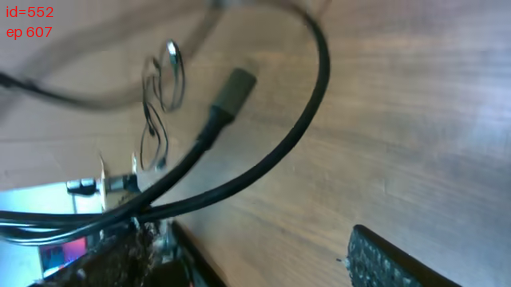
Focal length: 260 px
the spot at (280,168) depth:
28 centimeters.
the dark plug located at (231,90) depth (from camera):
35 centimeters.
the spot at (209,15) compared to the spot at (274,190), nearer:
The spot at (274,190).
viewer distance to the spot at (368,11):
19 centimeters.
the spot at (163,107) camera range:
60 centimeters.
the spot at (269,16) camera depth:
28 centimeters.
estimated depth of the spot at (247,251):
36 centimeters.
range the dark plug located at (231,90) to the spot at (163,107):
31 centimeters.
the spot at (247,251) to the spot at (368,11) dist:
31 centimeters.
